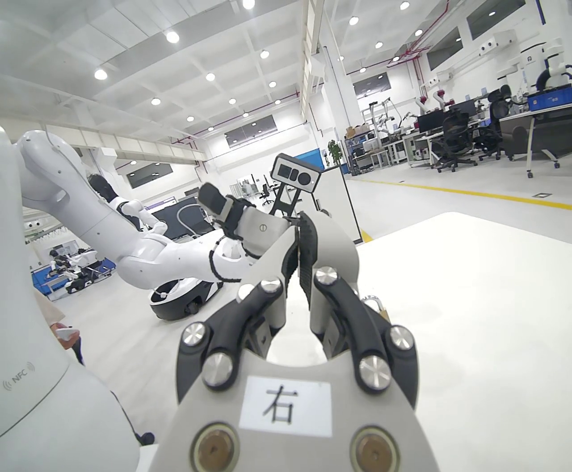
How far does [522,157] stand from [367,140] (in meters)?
3.446

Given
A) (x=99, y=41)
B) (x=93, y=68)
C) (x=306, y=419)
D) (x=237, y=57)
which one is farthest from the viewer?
(x=237, y=57)

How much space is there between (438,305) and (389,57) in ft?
27.567

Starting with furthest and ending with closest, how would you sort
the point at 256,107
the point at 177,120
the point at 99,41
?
the point at 256,107, the point at 177,120, the point at 99,41

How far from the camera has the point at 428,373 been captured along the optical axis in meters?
0.247

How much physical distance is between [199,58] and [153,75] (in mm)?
984

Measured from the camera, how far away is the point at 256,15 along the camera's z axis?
367.6 centimetres

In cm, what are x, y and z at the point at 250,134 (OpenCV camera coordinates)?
(-112.5, -270.9, 648.9)

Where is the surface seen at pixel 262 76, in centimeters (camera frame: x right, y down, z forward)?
(-64.7, -376.7, 540.7)

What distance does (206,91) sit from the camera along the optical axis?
17.053 ft

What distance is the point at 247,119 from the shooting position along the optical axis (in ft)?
21.170

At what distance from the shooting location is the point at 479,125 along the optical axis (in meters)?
3.734

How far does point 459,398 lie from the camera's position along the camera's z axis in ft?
0.679

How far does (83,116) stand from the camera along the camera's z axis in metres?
4.153

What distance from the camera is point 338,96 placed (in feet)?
16.361

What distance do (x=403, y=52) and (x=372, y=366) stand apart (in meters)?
8.894

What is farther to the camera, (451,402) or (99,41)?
(99,41)

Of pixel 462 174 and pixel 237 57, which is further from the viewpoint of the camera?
pixel 237 57

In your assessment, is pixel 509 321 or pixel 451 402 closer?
pixel 451 402

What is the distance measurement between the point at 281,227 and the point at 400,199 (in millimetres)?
3469

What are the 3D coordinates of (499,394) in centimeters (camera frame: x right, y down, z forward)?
(21.7, 17.7, 19.3)

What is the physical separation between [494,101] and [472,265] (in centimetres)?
451.2

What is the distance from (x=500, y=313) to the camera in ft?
0.906
